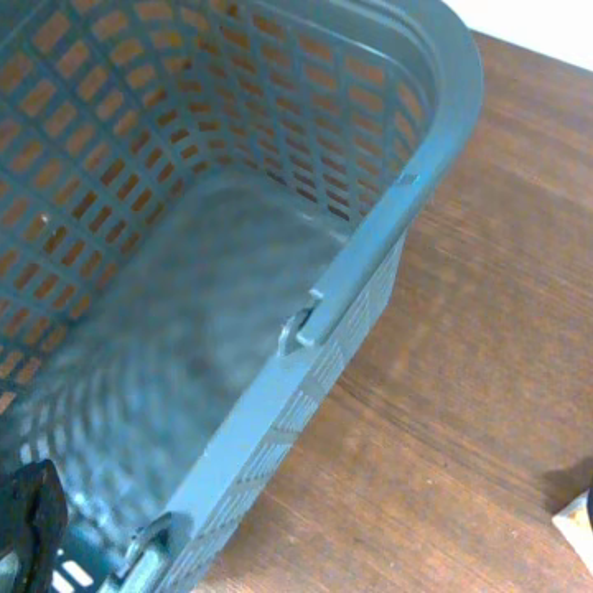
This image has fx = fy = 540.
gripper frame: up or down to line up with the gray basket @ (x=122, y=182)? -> down
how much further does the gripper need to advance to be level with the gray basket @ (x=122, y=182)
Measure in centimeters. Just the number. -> 38.4
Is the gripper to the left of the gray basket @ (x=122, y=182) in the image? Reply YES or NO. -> NO
